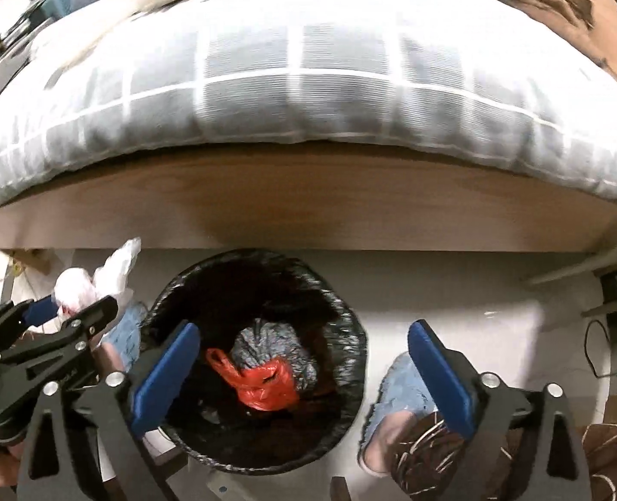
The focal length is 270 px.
Locate the black-lined bin with one point.
(343,315)
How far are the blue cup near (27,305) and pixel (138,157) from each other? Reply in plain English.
I can't find the blue cup in this picture.
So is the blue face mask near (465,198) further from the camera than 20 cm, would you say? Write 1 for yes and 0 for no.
I can't spot any blue face mask.
So how far is pixel (250,137) from pixel (444,291)? Reply in plain English.
About 55.5 cm apart.
Camera-to-pixel (113,279) range? Reply in plain English.
The depth is 15.3 cm.
